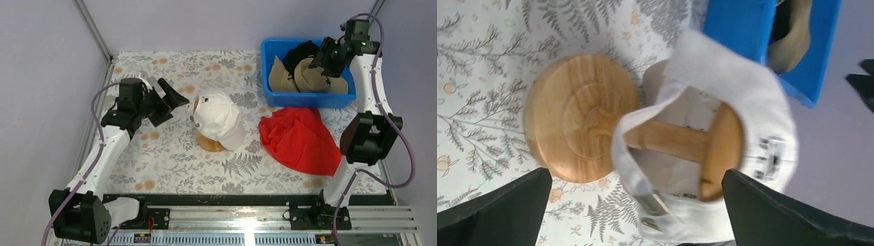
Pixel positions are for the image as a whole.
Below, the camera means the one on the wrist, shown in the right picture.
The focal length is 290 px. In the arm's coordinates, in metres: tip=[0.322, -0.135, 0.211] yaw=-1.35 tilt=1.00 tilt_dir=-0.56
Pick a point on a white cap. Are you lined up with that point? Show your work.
White cap: pixel (736, 96)
Where the gripper would land if lowered straight down: (489, 123)
Gap right in the picture ≈ 0.072 m
Gap up in the picture ≈ 0.036 m
Picture right, in the arm's axes = (cos(yaw), sin(yaw)) = (cos(-1.35), sin(-1.35)) = (0.219, -0.976)
Picture up, in the arm's axes = (-sin(yaw), cos(yaw)) = (0.976, 0.219)
Move = gap right × picture right + gap up × picture up = 0.072 × (0.219, -0.976) + 0.036 × (0.976, 0.219) = (0.051, -0.062) m
Target = tip + move = (0.322, -0.135) + (0.051, -0.062) = (0.373, -0.197) m
Distance to move = √(0.051² + (-0.062)²) = 0.080 m
Lined up (within 0.02 m)? 0.080 ≥ 0.02, so no
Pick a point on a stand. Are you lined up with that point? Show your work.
Stand: pixel (578, 126)
Where the gripper would land if lowered straight down: (489, 123)
Gap right in the picture ≈ 0.083 m
Gap up in the picture ≈ -0.010 m
Picture right, in the arm's axes = (cos(yaw), sin(yaw)) = (cos(-1.35), sin(-1.35)) = (0.219, -0.976)
Picture up, in the arm's axes = (-sin(yaw), cos(yaw)) = (0.976, 0.219)
Move = gap right × picture right + gap up × picture up = 0.083 × (0.219, -0.976) + (-0.010) × (0.976, 0.219) = (0.008, -0.083) m
Target = tip + move = (0.322, -0.135) + (0.008, -0.083) = (0.330, -0.218) m
Distance to move = √(0.008² + (-0.083)²) = 0.083 m
Lined up (within 0.02 m)? 0.083 ≥ 0.02, so no
